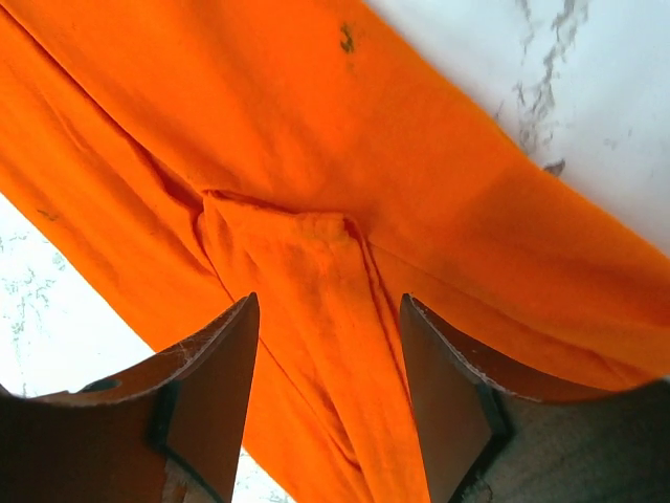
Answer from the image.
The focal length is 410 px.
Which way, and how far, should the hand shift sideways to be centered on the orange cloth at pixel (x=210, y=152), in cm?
5.3 cm to the left to line up with the orange cloth at pixel (x=210, y=152).
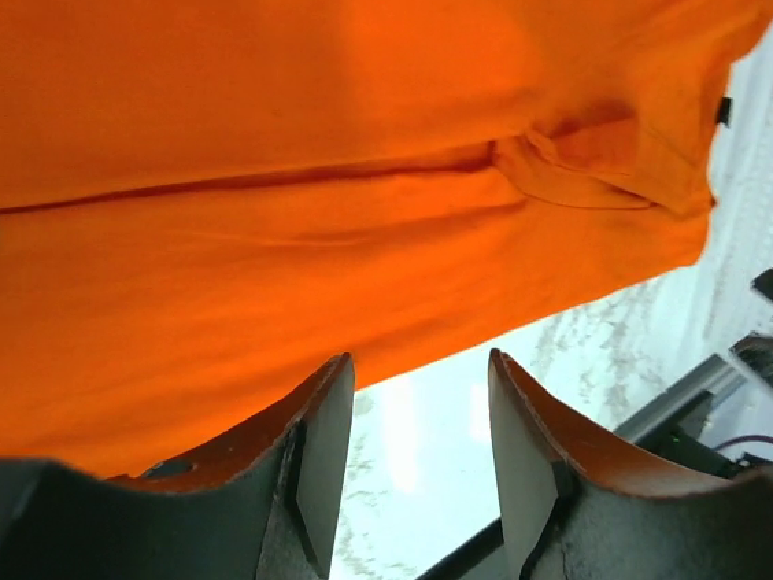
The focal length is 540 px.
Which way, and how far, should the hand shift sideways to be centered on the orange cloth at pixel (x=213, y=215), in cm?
6.8 cm to the left to line up with the orange cloth at pixel (x=213, y=215).
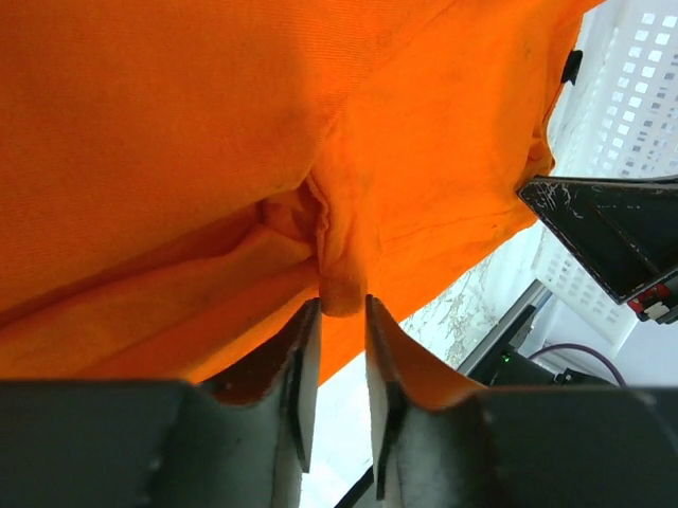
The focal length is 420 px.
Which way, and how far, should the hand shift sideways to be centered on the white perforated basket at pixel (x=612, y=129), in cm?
21.6 cm to the right to line up with the white perforated basket at pixel (x=612, y=129).
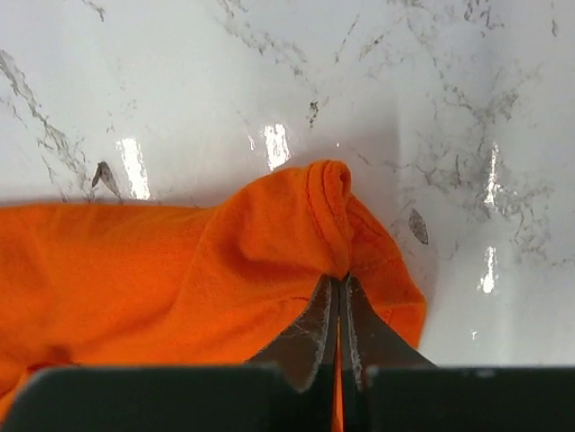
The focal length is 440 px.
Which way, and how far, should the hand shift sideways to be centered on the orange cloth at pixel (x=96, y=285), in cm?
10.3 cm to the left to line up with the orange cloth at pixel (x=96, y=285).
